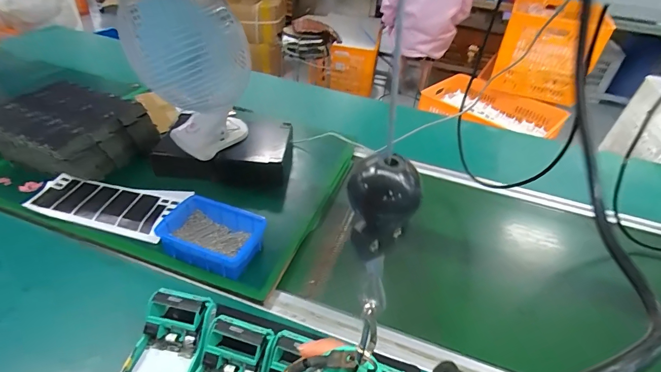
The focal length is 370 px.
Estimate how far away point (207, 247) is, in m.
0.549
